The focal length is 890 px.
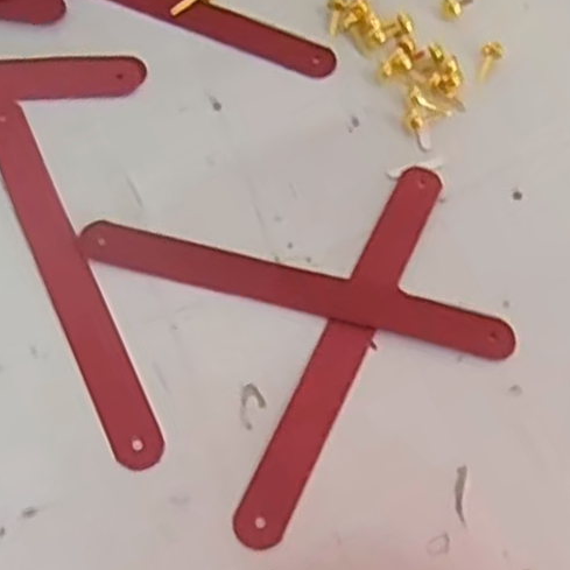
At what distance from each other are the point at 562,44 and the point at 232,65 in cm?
11.8

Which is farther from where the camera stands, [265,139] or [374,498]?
[265,139]

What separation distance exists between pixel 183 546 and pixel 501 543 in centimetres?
8.4

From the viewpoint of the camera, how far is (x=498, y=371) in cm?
26.4

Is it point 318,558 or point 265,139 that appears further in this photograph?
point 265,139

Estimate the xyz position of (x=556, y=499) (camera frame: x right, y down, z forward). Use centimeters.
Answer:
(7.4, 5.8, 24.8)

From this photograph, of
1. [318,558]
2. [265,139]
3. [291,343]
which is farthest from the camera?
[265,139]

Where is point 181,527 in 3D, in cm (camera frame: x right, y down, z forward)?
(-2.7, 6.4, 23.5)

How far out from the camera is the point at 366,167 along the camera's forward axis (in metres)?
0.29

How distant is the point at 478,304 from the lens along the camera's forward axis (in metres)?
0.27

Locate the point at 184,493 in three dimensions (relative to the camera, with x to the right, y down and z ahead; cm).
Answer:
(-2.7, 5.6, 23.9)

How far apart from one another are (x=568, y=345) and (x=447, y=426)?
0.152 ft

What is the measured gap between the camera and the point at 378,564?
0.24m

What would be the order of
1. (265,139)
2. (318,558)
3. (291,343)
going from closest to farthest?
(318,558) → (291,343) → (265,139)

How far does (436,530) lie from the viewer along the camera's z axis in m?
0.24

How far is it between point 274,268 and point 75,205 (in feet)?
0.21

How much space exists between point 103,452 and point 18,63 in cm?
14.0

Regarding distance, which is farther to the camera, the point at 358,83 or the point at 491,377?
the point at 358,83

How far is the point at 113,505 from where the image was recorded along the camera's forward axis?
0.773ft

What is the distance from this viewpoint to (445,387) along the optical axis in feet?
0.85

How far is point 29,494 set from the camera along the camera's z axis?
0.23 m

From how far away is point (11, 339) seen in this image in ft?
0.83

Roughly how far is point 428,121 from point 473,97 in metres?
0.02
